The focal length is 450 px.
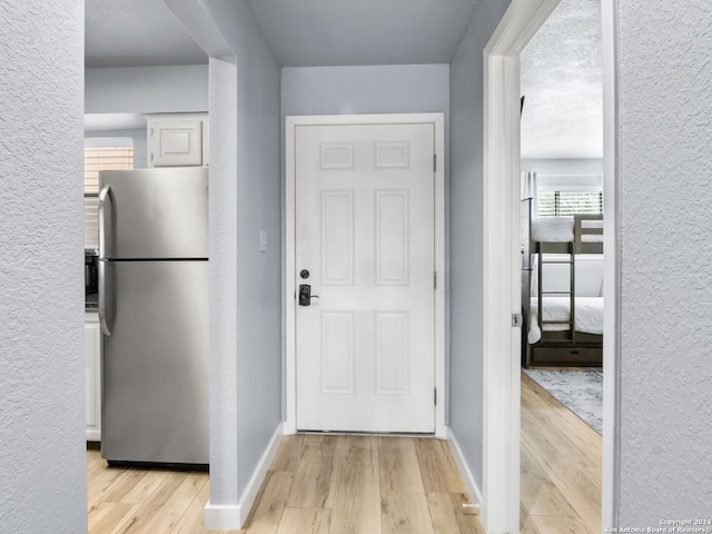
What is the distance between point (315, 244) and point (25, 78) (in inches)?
87.7

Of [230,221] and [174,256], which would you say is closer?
[230,221]

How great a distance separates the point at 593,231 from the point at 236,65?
4.34 meters

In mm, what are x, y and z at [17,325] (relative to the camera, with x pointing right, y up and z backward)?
(-582, -100, -771)

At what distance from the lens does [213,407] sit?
6.54ft

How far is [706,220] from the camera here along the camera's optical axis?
68cm

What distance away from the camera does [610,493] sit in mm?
965

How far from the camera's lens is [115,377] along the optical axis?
245cm

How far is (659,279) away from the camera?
794mm

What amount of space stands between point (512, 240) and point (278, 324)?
161 cm

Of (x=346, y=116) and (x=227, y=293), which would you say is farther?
(x=346, y=116)

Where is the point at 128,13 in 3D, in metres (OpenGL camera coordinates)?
(-1.20, 1.34, -2.37)

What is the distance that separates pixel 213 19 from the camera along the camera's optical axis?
169 cm

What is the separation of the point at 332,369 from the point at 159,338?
1115 millimetres

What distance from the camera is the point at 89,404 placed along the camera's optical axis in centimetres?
268

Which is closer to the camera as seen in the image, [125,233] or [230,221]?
[230,221]

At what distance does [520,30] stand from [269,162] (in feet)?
4.95

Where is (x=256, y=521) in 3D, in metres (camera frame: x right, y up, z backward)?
(-0.45, -1.15, -2.04)

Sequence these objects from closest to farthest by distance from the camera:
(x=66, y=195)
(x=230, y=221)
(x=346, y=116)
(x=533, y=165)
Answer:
(x=66, y=195) < (x=230, y=221) < (x=346, y=116) < (x=533, y=165)

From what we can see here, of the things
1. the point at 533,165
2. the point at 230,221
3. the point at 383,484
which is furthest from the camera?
the point at 533,165

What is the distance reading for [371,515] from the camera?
2.05m

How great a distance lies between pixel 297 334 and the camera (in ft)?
9.83

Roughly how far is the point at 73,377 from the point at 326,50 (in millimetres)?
2409
